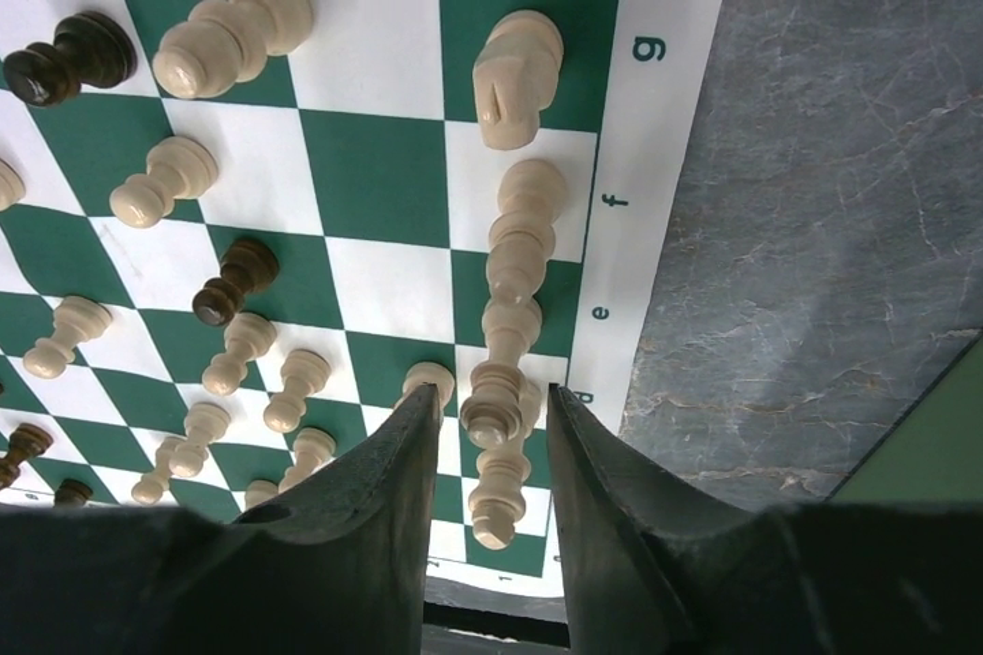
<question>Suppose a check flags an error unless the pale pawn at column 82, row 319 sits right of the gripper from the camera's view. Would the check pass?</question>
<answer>No</answer>
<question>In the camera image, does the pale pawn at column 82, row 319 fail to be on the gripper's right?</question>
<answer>Yes</answer>
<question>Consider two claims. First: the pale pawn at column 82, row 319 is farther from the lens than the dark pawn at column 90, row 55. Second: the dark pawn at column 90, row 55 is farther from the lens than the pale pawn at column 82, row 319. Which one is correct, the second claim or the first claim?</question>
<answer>The first claim</answer>
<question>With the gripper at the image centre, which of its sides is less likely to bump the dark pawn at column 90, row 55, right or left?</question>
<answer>Right</answer>
